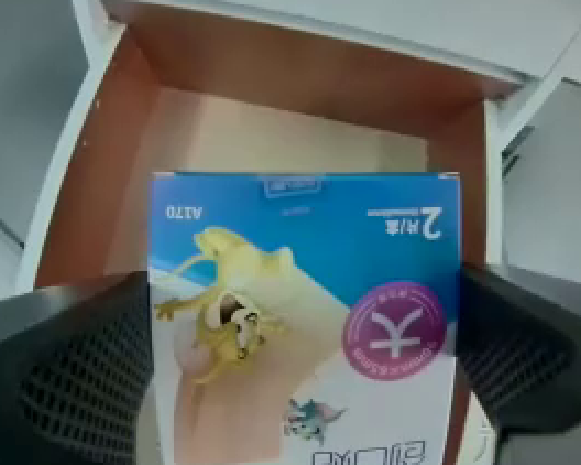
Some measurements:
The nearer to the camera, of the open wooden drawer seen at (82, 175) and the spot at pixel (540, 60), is the spot at pixel (540, 60).
